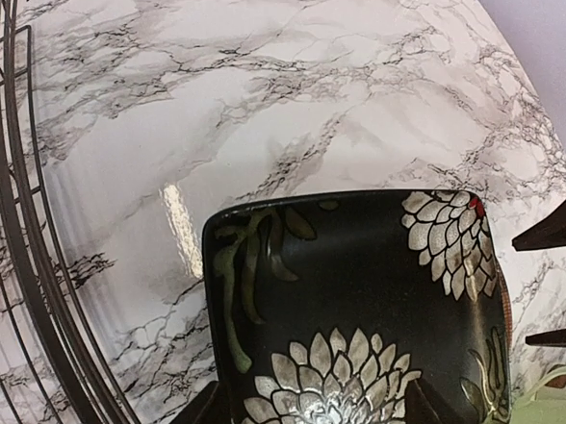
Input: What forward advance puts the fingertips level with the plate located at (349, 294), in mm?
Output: Looks like 84 mm.
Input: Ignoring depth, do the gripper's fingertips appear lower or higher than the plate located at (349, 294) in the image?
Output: In the image, the gripper's fingertips appear lower than the plate located at (349, 294).
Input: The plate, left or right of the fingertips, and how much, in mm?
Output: It comes to 19 mm to the right.
